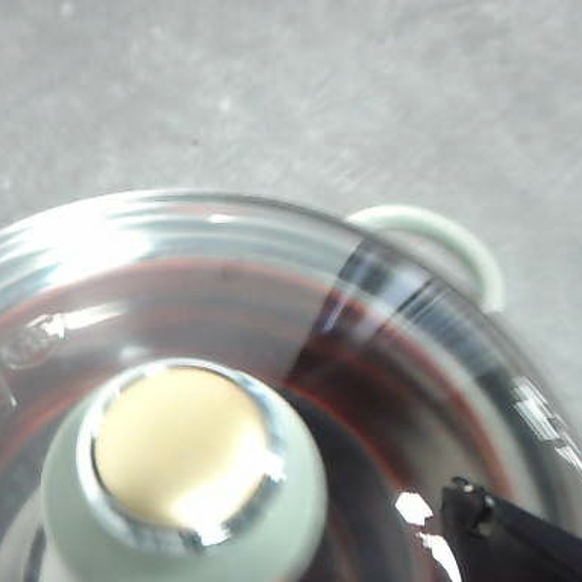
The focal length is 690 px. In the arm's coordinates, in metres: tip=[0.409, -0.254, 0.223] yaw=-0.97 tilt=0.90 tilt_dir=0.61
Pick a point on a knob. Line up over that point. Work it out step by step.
Knob: at (184, 488)
Where the gripper would land: (215, 528)
Offset right in the picture ≈ -0.007 m
Offset up in the picture ≈ 0.008 m
Picture right, in the arm's axes = (cos(yaw), sin(yaw)) = (cos(-0.97), sin(-0.97)) = (0.565, -0.825)
Picture up, in the arm's axes = (-sin(yaw), cos(yaw)) = (0.825, 0.565)
Move = offset right · picture right + offset up · picture up = -0.007 · (0.565, -0.825) + 0.008 · (0.825, 0.565) = (0.003, 0.010) m
Target = tip + move = (0.409, -0.254) + (0.003, 0.010) = (0.412, -0.244) m
Length of the move = √(0.003² + 0.010²) = 0.010 m
Lined up before moving (within 0.02 m)? 0.010 < 0.02, so yes
